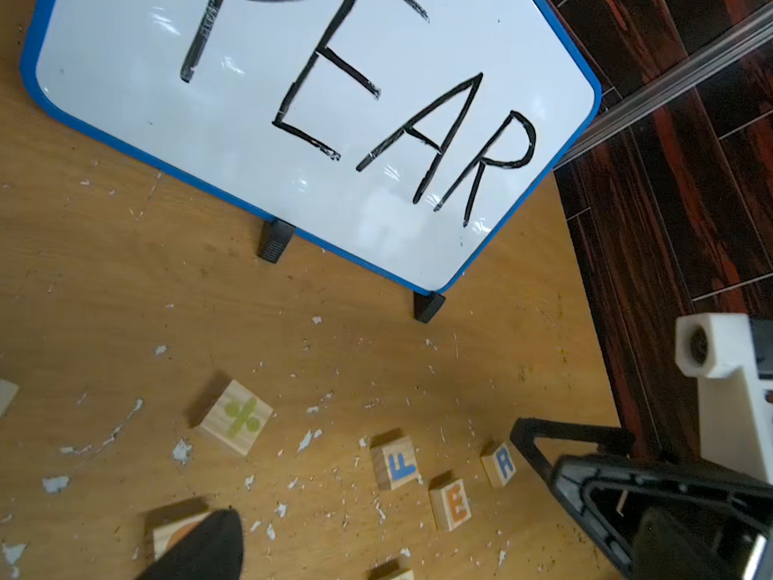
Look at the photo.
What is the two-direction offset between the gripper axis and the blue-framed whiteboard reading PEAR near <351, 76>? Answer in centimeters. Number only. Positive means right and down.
[-4.4, -8.7]
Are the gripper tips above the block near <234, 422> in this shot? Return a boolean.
False
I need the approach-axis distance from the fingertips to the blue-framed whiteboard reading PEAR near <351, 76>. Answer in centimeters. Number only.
22.4
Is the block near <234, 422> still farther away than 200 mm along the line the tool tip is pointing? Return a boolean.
False
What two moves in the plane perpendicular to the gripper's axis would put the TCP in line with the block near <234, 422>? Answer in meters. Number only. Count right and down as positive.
[-0.109, 0.080]
